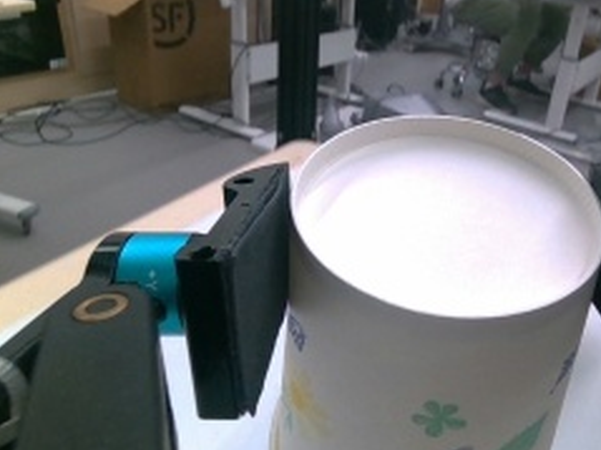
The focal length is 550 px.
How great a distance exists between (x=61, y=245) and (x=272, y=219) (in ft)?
5.602

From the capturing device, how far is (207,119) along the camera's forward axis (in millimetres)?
2479

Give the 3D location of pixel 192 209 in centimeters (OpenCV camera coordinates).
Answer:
(-10.9, -1.6, 59.2)

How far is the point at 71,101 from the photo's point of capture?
2671 millimetres

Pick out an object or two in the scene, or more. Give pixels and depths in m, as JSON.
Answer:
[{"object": "floral cup", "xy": [436, 312], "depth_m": 0.070}]

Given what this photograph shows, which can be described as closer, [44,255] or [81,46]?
[44,255]

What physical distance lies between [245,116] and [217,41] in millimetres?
440

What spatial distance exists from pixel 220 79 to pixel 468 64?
155.0cm

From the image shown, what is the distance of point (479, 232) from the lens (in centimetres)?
8.5

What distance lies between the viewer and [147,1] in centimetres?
230.4

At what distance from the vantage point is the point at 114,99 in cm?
272.5

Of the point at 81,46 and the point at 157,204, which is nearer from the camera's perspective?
the point at 157,204

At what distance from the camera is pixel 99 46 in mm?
2695

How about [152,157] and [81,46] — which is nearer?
[152,157]

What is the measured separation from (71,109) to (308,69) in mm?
1523

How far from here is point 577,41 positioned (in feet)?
7.595

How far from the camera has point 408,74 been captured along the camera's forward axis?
3295 millimetres

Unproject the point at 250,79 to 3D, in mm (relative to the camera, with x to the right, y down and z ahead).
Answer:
(-197, -596, 2263)
